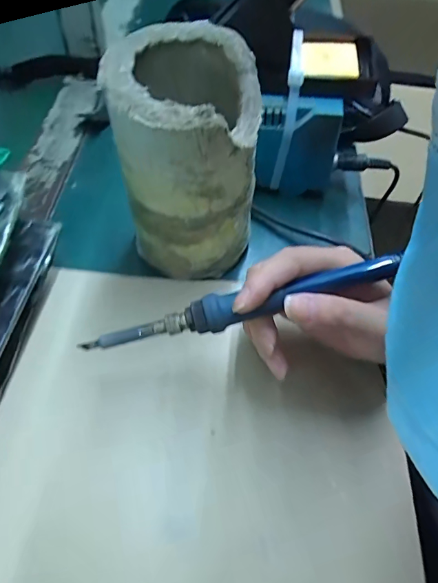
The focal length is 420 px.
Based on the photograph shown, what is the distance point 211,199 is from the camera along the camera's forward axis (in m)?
0.276

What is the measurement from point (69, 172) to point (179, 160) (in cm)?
22.3

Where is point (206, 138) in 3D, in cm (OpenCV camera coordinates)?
(-0.7, -8.5, 23.4)

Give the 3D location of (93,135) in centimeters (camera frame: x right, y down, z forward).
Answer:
(-13.4, -16.8, 45.1)

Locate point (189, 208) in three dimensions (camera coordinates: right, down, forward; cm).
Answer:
(-2.0, -5.4, 27.6)

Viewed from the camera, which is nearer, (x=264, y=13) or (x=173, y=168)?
(x=173, y=168)

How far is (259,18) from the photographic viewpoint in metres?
0.338

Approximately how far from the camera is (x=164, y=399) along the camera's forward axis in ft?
0.951

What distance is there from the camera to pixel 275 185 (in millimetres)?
405

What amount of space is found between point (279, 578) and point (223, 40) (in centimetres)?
32.5

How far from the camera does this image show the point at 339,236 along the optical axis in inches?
15.27

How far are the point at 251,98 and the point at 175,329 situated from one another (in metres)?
0.155

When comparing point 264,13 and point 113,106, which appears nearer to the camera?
point 113,106

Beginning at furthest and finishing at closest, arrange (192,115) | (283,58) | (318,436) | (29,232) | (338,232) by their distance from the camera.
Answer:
(338,232) → (283,58) → (29,232) → (318,436) → (192,115)

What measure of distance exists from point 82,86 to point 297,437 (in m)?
0.447

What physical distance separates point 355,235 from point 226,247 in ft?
0.440

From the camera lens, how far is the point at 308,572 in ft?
0.777

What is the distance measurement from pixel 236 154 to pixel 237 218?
60mm

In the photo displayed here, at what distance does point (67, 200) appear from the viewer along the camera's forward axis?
1.369 ft

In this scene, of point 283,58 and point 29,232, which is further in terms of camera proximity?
point 283,58

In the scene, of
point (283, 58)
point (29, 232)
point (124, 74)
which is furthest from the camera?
point (283, 58)

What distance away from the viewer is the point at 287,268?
23.1 cm

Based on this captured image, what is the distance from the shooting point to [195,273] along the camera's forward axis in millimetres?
343
